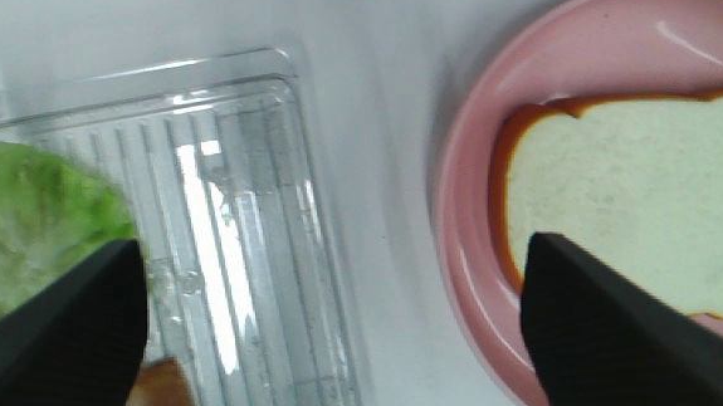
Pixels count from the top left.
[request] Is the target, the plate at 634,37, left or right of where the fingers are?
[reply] right
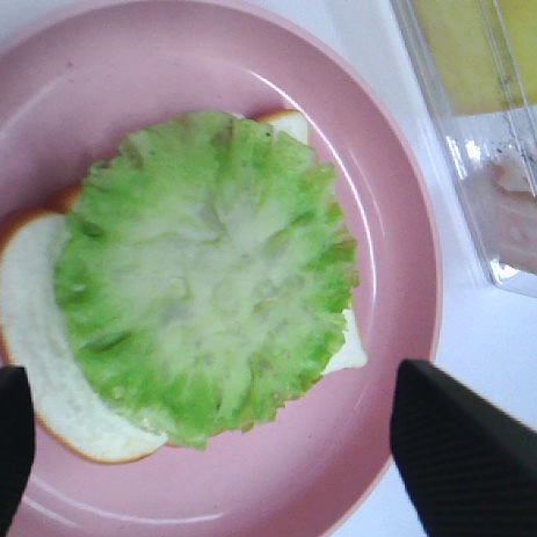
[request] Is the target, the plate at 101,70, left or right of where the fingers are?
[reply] left
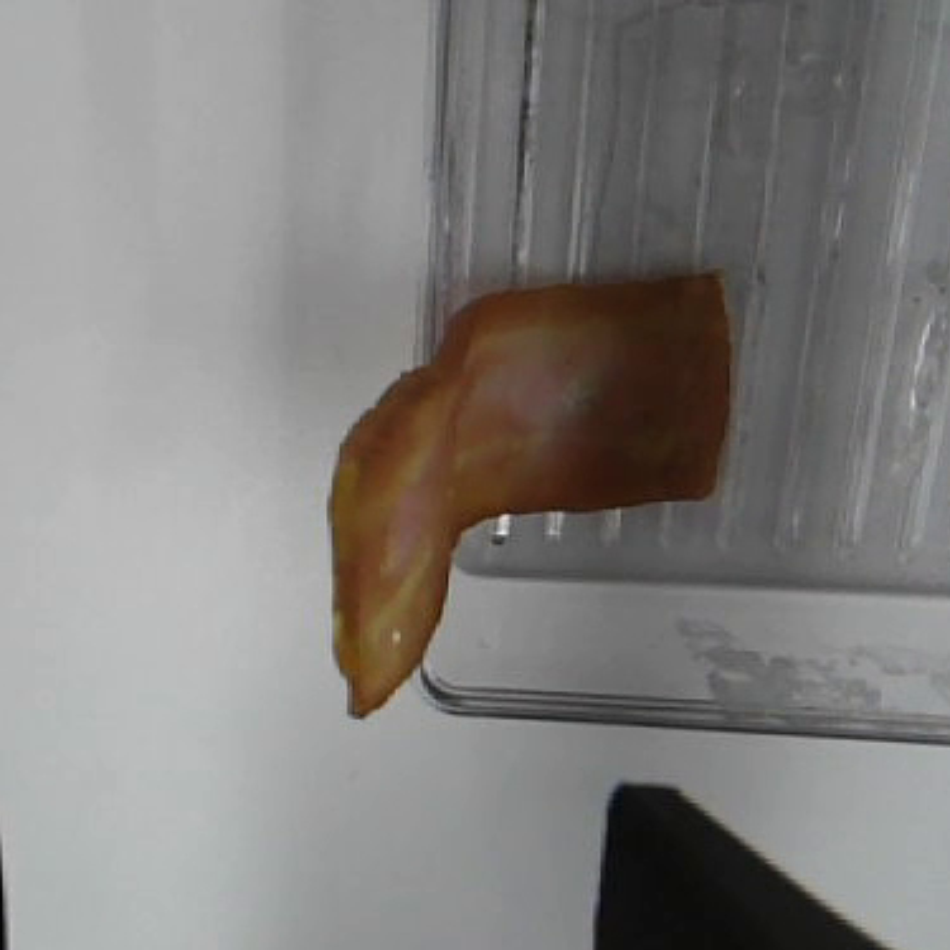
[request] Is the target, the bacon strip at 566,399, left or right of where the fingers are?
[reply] right
